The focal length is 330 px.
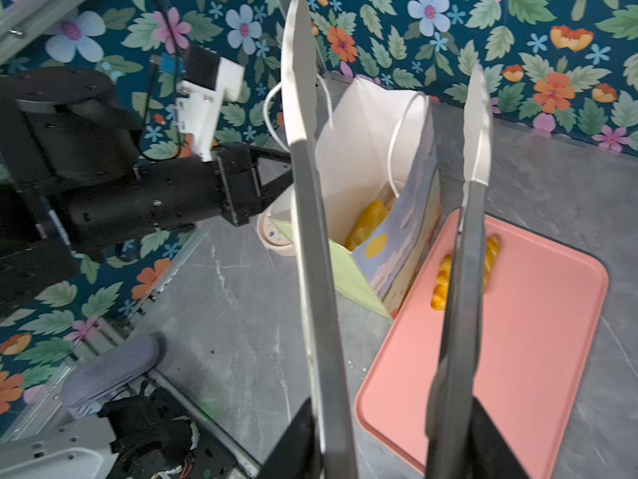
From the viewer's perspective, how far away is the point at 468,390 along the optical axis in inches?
2.80

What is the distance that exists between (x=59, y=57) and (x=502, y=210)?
734 millimetres

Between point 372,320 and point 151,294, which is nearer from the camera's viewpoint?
point 372,320

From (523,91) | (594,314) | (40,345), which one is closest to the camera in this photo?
(594,314)

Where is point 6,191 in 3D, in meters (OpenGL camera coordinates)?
(-0.208, 0.032, -0.277)

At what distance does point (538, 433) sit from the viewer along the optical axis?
399 millimetres

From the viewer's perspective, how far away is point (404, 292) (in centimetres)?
52.5

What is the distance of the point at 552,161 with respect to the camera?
54.0 centimetres

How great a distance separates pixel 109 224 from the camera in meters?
0.30

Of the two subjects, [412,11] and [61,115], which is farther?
[412,11]

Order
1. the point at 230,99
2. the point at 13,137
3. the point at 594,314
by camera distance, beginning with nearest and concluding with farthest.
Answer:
the point at 13,137 < the point at 230,99 < the point at 594,314

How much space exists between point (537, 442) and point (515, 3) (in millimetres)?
613

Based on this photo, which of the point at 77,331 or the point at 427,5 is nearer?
the point at 427,5

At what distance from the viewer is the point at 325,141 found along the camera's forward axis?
1.385 feet

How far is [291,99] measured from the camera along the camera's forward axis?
0.335 feet

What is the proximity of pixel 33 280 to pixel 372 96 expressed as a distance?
1.181 feet

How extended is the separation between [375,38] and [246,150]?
54.7 centimetres

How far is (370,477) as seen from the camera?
1.525 ft

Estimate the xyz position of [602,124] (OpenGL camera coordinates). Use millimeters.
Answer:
(515, 198, -500)

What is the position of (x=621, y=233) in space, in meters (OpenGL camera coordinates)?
(0.493, 0.008, -0.447)

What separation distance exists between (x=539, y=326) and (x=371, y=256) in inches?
12.00

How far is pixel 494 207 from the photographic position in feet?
1.80

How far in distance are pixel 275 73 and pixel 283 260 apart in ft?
1.52
